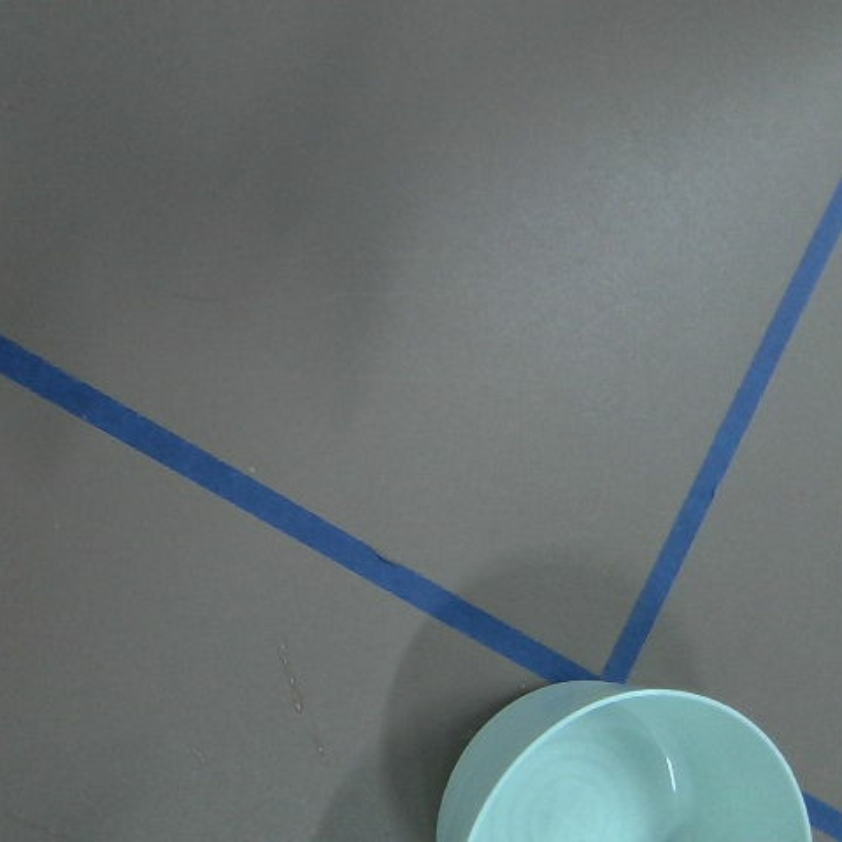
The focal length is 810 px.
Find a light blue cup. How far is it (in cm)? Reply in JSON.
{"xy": [585, 762], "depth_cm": 27.8}
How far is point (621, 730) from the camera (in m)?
0.277
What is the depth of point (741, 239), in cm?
29.8
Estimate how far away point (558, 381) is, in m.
0.283
